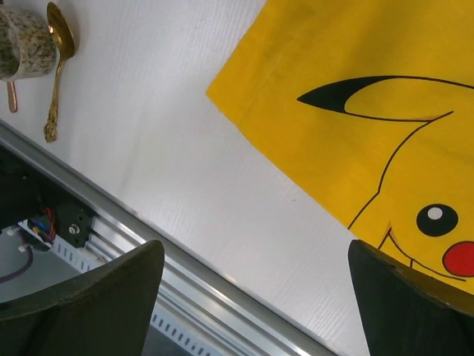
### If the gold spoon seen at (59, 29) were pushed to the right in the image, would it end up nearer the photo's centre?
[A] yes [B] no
A

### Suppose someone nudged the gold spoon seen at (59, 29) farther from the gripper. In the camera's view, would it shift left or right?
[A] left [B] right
A

